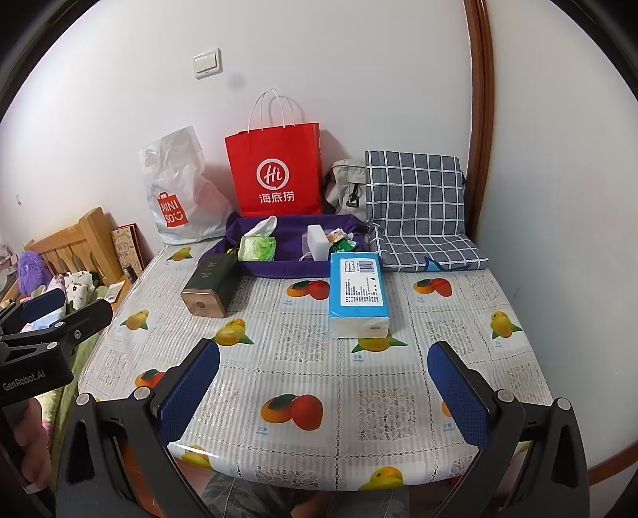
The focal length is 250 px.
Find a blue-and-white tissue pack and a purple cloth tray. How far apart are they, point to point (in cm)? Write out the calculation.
Blue-and-white tissue pack: at (358, 297), depth ~ 37.1 cm
Purple cloth tray: at (293, 229), depth ~ 64.5 cm
Offset in the image plane ~ 20.0 cm
Depth offset = 64.5 - 37.1 = 27.4 cm
Total distance = sqrt(offset in the image plane**2 + depth offset**2) = sqrt(20.0**2 + 27.4**2) = 33.9 cm
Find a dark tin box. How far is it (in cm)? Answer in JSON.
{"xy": [209, 287], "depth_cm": 40.0}
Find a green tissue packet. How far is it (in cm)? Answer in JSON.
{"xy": [258, 247], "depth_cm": 49.6}
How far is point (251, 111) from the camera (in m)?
0.579
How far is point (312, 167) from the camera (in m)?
0.574
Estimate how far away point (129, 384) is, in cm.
29.8
